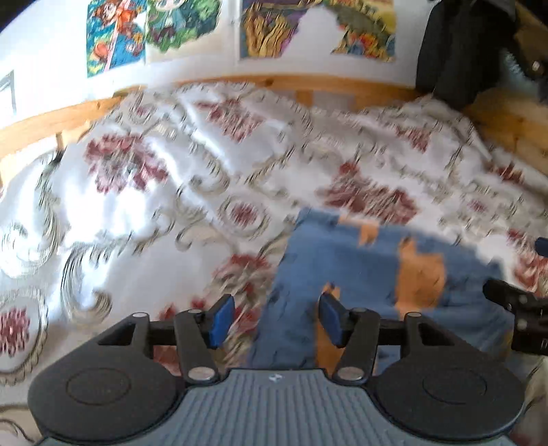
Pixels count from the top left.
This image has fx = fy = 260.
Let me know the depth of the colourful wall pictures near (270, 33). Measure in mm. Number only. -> 605
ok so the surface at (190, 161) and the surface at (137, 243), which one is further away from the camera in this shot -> surface at (190, 161)
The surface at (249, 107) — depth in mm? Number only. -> 528
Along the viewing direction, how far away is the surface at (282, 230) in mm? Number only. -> 304
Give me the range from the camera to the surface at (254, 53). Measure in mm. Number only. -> 638
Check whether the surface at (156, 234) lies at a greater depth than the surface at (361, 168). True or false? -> false
